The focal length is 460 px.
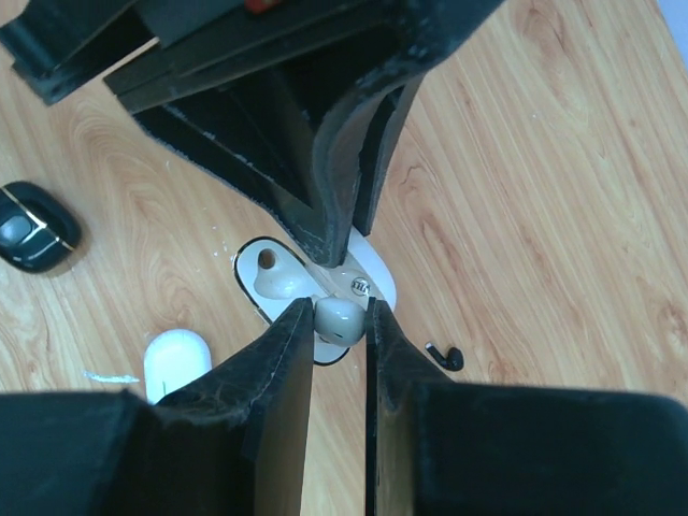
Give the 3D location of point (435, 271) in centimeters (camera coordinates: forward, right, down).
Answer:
(36.4, 7.3, 1.1)

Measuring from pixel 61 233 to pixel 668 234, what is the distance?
505 millimetres

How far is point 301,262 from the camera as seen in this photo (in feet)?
0.540

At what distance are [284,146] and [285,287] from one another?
0.061m

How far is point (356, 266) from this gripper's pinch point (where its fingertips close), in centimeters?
1.7

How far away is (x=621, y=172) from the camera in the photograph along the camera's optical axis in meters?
0.426

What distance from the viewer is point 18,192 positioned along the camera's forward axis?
0.271 metres

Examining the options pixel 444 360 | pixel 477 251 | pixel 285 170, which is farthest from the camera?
pixel 477 251

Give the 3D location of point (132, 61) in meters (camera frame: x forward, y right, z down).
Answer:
(0.097, -0.045, -0.041)

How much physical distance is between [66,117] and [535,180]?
0.363m

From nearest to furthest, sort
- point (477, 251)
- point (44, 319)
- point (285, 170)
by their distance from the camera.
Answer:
point (285, 170) → point (44, 319) → point (477, 251)

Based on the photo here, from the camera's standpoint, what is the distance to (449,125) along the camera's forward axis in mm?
380

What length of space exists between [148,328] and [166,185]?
96mm

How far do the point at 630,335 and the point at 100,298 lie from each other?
432 millimetres

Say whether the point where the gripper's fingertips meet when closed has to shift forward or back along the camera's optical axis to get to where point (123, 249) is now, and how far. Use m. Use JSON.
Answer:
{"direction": "forward", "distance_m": 0.154}

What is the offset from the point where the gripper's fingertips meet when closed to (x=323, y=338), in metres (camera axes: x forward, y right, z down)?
(-0.042, -0.001, 0.001)

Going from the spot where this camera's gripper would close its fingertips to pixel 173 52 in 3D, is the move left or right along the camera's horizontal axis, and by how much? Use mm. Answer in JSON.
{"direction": "left", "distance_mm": 25}

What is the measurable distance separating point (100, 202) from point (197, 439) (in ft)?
1.006

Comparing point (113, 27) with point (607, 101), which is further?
point (607, 101)

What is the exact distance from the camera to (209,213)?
0.321m

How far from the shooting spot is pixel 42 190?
281 mm

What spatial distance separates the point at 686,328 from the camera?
42.9cm

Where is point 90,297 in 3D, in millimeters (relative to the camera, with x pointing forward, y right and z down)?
(296, -162, 25)

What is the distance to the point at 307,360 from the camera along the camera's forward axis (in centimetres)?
9.3

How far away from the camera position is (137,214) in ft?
1.010

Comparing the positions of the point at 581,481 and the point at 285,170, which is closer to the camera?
the point at 581,481
